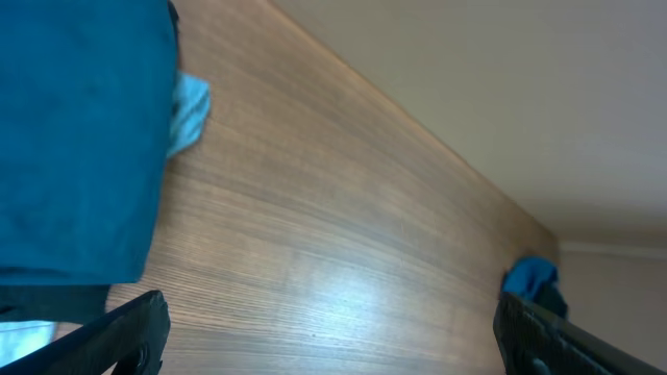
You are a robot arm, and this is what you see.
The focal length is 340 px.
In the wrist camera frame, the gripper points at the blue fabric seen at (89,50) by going up.
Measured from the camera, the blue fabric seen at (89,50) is 0.206 metres away.
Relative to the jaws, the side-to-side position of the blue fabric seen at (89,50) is 0.151 metres to the left.
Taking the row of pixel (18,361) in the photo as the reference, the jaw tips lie above it.
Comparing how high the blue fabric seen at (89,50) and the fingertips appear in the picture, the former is higher.
